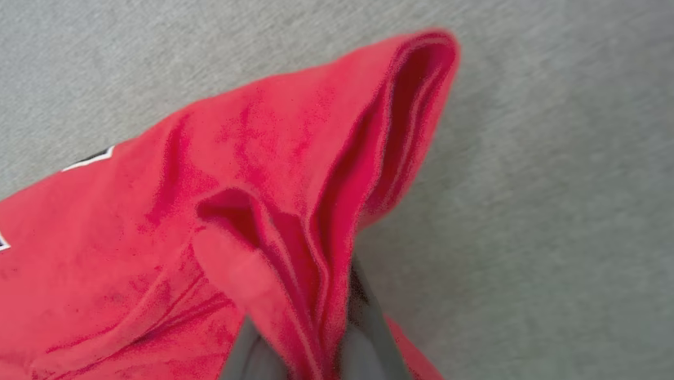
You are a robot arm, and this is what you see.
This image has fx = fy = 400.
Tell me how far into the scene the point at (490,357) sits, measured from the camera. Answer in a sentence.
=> From the viewpoint of this photo, the point at (490,357) is 12.6 cm away.
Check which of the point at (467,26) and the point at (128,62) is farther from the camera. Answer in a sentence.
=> Between the point at (467,26) and the point at (128,62), the one lying at greater depth is the point at (128,62).
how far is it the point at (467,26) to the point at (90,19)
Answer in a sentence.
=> The real-world distance between the point at (467,26) and the point at (90,19) is approximately 16.6 cm.
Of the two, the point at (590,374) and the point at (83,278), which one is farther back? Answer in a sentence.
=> In terms of distance to the camera, between the point at (590,374) and the point at (83,278) the larger belongs to the point at (83,278).
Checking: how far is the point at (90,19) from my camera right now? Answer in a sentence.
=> The estimated depth of the point at (90,19) from the camera is 18.1 cm.
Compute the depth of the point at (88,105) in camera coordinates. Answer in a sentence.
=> The distance between the lens and the point at (88,105) is 17.7 cm.
